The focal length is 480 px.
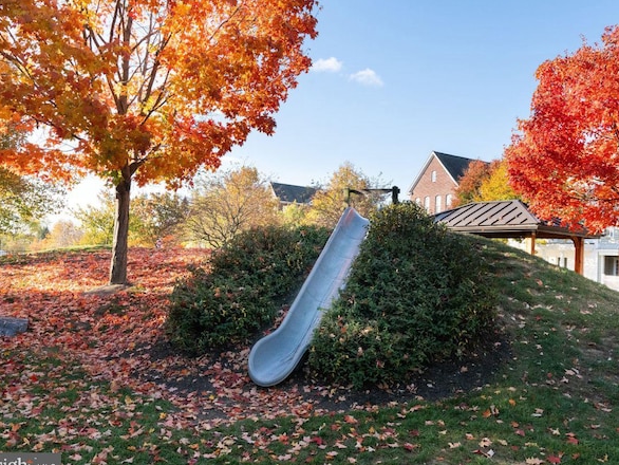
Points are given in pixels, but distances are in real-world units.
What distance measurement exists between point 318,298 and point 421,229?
7.10 ft

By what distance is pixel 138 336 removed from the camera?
8030 mm

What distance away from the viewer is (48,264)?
45.2 feet

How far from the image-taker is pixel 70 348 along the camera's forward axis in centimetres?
776

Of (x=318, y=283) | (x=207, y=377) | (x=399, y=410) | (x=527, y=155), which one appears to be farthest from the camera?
(x=527, y=155)

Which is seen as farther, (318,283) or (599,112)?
(599,112)

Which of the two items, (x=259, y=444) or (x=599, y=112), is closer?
(x=259, y=444)

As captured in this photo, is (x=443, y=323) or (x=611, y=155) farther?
(x=611, y=155)

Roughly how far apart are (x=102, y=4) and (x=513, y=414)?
10.6m

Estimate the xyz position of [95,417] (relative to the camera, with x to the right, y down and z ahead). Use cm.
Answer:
(-228, 198, 517)

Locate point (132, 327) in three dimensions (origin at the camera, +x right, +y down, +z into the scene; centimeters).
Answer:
(-309, 165, 844)

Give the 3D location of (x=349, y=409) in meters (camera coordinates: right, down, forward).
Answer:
(0.46, 2.05, 5.55)

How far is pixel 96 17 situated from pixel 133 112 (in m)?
2.07

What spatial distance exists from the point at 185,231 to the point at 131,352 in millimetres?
19053

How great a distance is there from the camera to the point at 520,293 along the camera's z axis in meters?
8.44

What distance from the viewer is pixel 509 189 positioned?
2846 centimetres

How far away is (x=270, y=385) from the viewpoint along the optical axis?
6.29 metres

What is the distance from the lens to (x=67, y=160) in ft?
33.6

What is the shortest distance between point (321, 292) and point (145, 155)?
16.5ft

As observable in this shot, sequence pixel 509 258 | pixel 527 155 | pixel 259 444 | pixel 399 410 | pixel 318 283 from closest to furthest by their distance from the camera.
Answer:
pixel 259 444, pixel 399 410, pixel 318 283, pixel 509 258, pixel 527 155

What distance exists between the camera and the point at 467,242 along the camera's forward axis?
869 centimetres

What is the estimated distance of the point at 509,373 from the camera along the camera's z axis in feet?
20.5

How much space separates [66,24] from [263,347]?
628 centimetres
